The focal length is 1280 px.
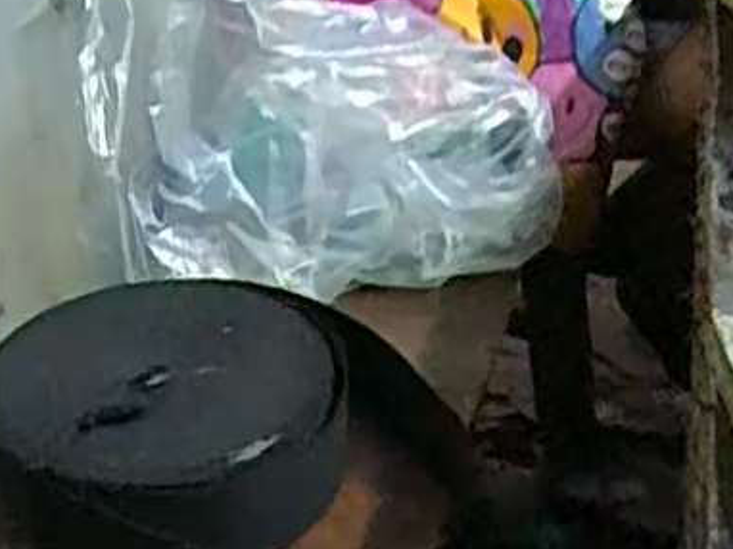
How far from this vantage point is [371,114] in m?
1.008

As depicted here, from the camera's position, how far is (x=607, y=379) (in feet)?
5.166

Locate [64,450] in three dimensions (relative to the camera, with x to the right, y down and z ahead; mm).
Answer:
(-167, 97, 696)

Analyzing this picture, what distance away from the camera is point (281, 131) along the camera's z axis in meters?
0.977

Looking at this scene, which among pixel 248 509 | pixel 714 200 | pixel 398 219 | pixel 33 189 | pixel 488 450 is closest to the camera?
pixel 714 200

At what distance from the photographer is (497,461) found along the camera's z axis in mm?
1628

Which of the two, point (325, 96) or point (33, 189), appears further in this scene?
point (325, 96)

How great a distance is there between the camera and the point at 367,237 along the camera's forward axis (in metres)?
0.957

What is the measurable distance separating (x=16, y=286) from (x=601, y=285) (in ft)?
2.567

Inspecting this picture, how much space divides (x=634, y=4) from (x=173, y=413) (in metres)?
0.573

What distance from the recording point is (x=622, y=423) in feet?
5.254

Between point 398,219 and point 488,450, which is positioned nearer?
point 398,219

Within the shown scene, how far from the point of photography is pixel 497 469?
163.3cm

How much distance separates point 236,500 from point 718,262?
12.51 inches

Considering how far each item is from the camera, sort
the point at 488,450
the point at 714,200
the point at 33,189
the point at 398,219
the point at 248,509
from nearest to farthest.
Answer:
the point at 714,200 < the point at 248,509 < the point at 33,189 < the point at 398,219 < the point at 488,450

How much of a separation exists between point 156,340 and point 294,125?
25.7 centimetres

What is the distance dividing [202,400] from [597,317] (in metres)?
0.857

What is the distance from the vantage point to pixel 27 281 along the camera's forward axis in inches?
36.00

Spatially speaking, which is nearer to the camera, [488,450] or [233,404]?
[233,404]

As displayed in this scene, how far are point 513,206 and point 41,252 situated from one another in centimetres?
34.9

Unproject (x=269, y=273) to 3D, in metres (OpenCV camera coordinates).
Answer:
(-0.072, -0.001, 0.947)

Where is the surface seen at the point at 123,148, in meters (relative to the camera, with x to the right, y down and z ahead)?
(-0.165, -0.085, 0.864)

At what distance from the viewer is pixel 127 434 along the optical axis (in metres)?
0.717
